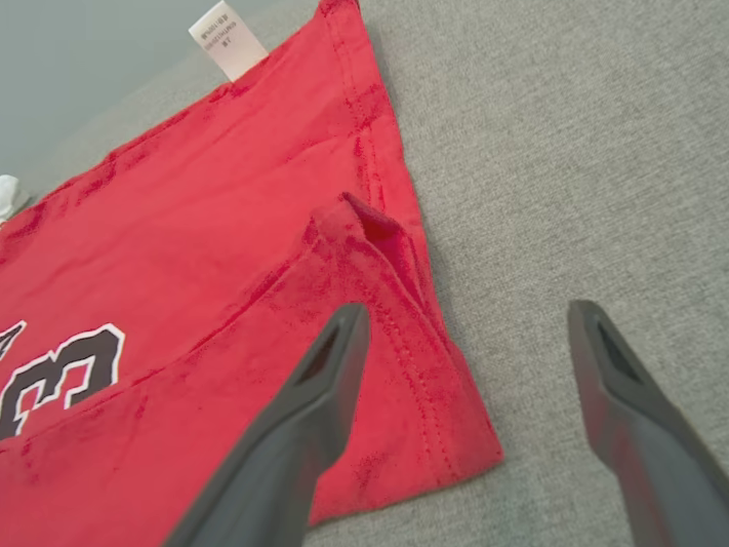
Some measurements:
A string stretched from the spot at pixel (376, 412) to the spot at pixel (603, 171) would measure 10 centimeters.
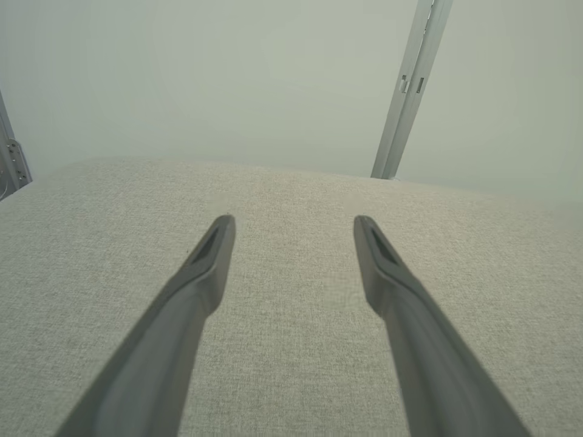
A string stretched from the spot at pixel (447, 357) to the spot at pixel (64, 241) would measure 31 centimeters.
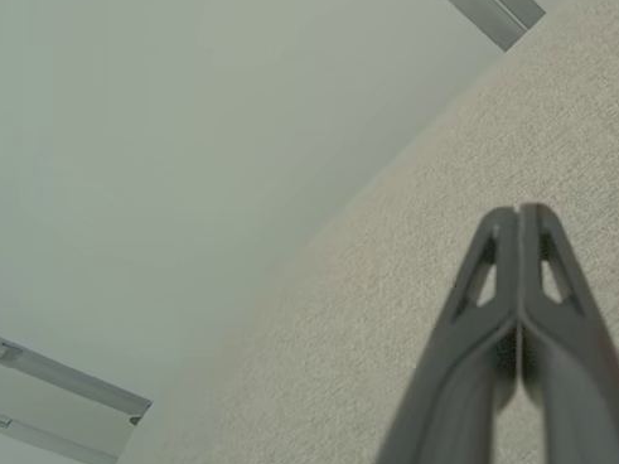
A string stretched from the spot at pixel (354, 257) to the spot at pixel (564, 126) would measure 19 centimeters.
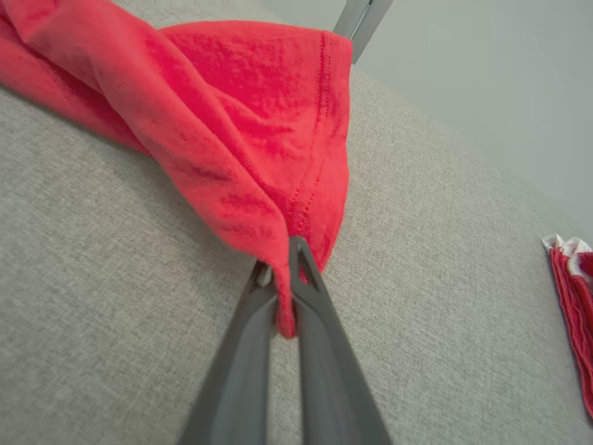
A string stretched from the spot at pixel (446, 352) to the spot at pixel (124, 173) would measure 18 centimeters.
